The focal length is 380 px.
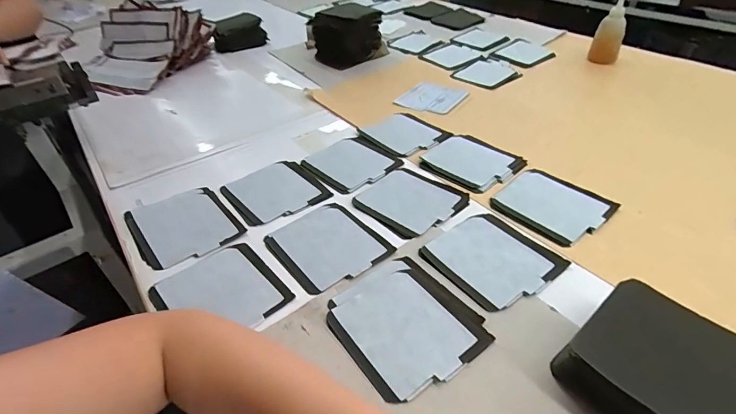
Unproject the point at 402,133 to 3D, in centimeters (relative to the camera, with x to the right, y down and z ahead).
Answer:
(6.6, -14.1, 73.6)

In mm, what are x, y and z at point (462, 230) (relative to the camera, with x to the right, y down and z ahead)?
(135, 34, 548)

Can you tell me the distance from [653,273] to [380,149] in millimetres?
449

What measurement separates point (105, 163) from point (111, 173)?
0.079ft

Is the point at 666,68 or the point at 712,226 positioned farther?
the point at 666,68

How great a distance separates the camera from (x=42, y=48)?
73.4 centimetres

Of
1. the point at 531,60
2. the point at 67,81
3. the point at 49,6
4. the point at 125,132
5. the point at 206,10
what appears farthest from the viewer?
the point at 206,10

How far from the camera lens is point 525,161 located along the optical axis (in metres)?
0.655

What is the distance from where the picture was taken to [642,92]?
0.806 m

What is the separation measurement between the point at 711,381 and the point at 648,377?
0.050 meters

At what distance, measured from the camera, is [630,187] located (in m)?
0.588

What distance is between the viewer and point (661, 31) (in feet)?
5.811

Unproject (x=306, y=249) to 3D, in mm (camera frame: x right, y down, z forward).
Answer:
(-84, 58, 525)

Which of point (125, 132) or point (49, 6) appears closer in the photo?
point (125, 132)

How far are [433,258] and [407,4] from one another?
3.734ft

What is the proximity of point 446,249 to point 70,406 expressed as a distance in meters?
0.410

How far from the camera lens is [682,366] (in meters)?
0.337

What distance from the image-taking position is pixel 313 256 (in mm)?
518

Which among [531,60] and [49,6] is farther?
[49,6]

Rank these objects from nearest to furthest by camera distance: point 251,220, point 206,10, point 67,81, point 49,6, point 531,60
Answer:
point 251,220
point 67,81
point 531,60
point 49,6
point 206,10

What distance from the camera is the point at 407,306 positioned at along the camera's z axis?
0.444m

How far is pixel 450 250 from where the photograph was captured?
51.8cm

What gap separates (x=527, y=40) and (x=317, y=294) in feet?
3.125
